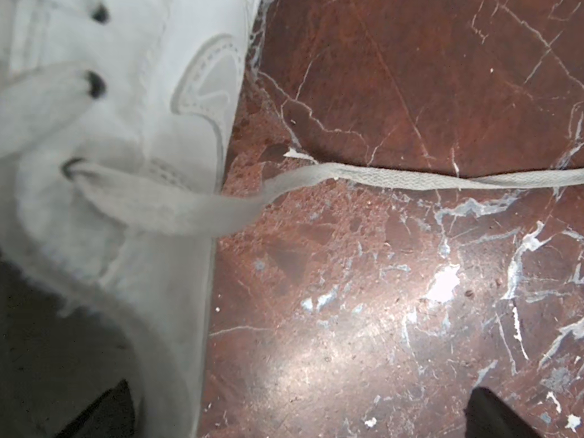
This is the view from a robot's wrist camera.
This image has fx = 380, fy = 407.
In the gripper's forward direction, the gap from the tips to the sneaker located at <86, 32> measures 1.0 inches.
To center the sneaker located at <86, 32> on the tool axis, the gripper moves 1.7 inches left and 3.2 inches up.
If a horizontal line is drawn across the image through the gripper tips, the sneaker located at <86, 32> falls above it.
